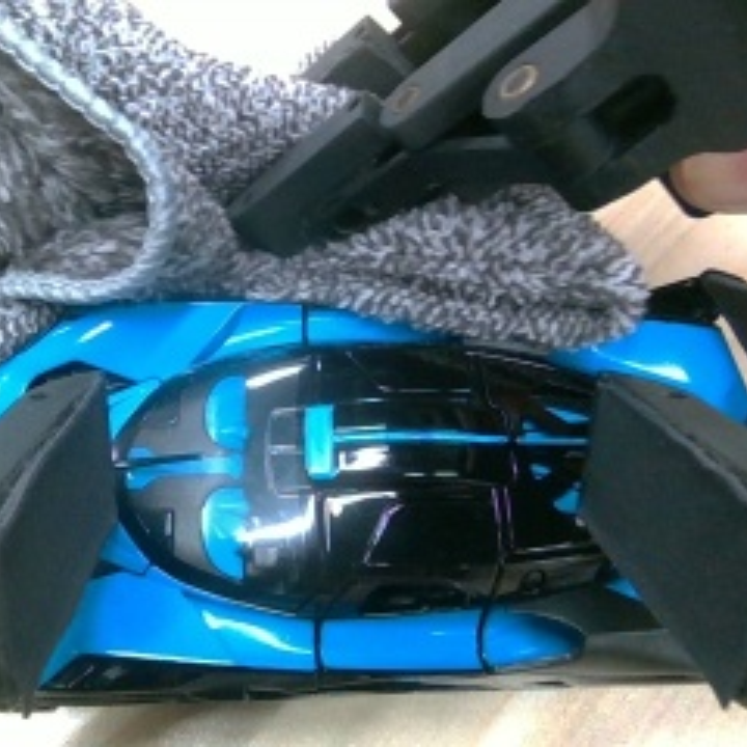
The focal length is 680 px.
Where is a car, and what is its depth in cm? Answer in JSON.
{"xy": [350, 552], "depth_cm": 8.7}
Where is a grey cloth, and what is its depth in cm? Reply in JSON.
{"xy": [51, 144], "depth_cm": 11.3}
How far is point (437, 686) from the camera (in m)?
0.090
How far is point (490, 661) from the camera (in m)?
0.087
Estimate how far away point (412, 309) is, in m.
0.113
